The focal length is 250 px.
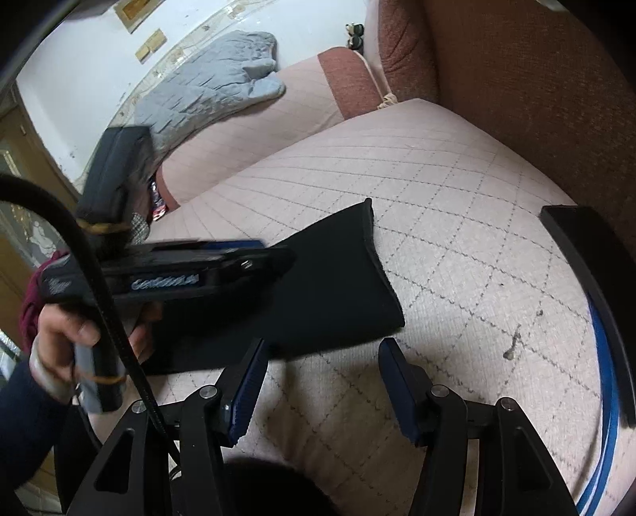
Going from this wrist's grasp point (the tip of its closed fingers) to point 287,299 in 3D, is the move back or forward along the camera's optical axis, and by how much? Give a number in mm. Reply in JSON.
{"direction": "forward", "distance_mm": 32}

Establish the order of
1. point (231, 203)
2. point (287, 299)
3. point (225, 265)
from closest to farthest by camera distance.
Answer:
point (225, 265), point (287, 299), point (231, 203)

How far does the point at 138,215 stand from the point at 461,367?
980 millimetres

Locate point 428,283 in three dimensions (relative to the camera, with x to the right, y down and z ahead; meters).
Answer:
(0.066, 0.002, 0.138)

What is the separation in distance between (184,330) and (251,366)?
0.481 ft

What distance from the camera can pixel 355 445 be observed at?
3.93 inches

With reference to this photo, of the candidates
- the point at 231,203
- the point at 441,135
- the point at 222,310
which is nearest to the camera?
the point at 222,310

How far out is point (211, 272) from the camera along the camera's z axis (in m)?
0.116

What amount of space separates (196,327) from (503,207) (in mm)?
275

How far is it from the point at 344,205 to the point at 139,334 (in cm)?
21.5

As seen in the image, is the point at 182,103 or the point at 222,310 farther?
the point at 182,103

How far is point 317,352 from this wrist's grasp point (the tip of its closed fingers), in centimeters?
1.5

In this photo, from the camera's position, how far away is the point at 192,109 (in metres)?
0.492

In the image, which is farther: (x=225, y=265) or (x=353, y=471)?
(x=225, y=265)

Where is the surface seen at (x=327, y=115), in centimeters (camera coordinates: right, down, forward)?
(1.9, -40.4, 49.7)

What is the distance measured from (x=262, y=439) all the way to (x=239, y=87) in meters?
0.687

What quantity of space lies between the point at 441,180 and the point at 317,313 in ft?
0.564

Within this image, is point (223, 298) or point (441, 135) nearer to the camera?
point (223, 298)

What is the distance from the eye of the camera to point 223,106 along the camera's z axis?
0.488 meters

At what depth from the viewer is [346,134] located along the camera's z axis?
1.291ft

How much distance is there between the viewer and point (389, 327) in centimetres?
12.7

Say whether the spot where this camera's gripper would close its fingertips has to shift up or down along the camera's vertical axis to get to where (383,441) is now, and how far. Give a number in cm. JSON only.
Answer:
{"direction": "down", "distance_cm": 4.1}

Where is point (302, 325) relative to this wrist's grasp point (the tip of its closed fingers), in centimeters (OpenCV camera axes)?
(-1.1, -1.0, 1.5)

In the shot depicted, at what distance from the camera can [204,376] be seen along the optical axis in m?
0.171

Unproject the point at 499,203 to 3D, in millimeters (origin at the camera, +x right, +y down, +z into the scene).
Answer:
(143, -62, 149)

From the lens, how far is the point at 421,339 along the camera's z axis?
11.9 cm

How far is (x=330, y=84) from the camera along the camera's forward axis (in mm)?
448
